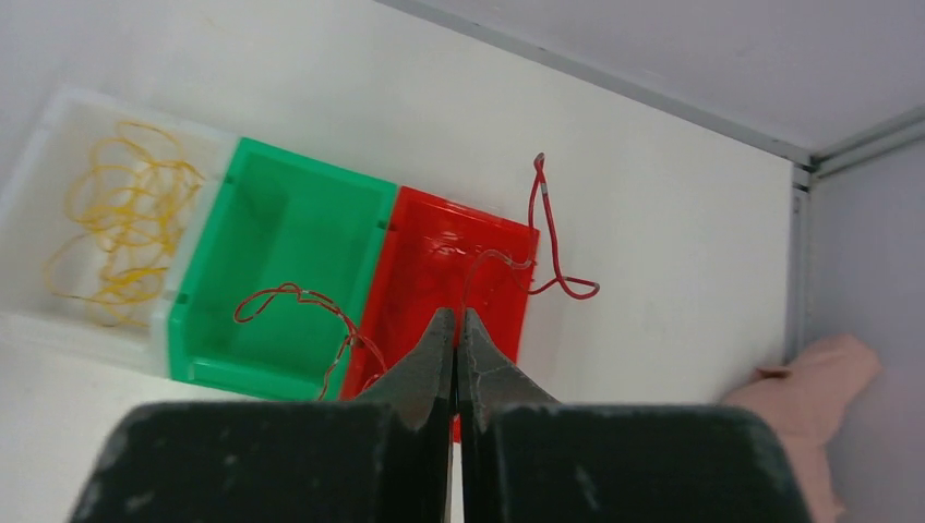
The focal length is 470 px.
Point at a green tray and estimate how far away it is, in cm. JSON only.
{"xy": [297, 223], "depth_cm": 41.3}
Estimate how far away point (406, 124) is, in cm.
46.2
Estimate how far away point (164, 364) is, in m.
0.33
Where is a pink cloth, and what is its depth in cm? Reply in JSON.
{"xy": [797, 394], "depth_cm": 43.5}
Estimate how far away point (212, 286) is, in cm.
33.8
